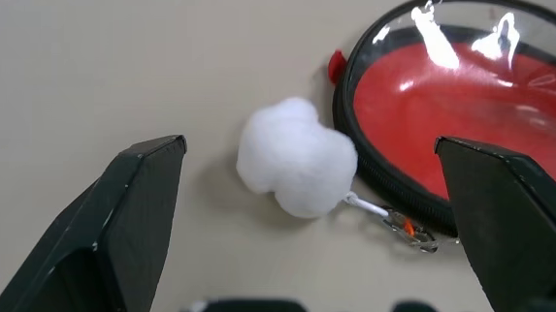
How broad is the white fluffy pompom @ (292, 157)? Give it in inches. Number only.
2.3
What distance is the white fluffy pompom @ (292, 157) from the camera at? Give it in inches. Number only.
6.8
